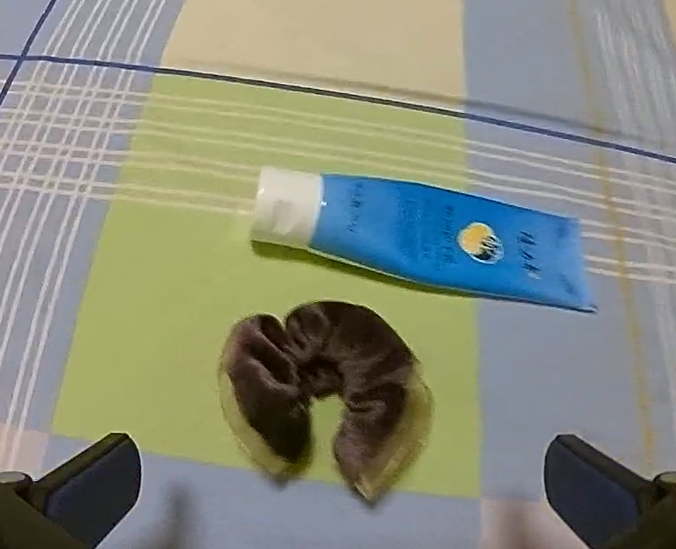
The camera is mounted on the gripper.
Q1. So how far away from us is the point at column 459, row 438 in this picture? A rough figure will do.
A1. 0.22 m

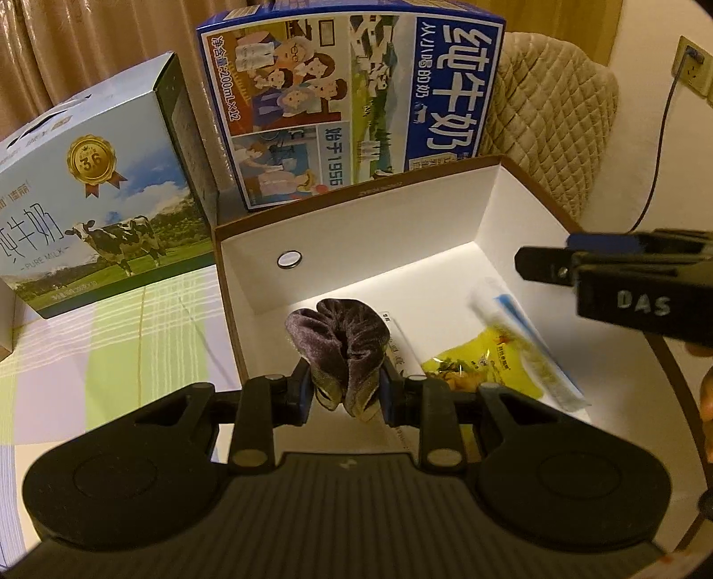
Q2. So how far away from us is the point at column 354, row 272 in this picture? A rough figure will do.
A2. 0.30 m

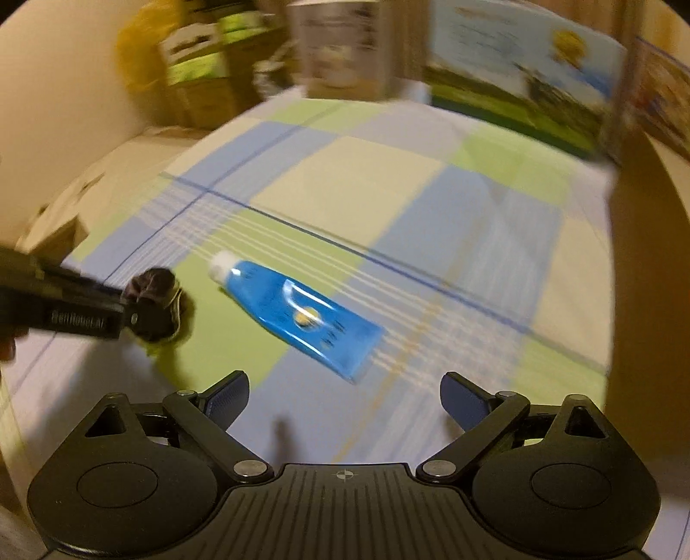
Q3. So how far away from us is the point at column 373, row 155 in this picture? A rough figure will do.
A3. 0.35 m

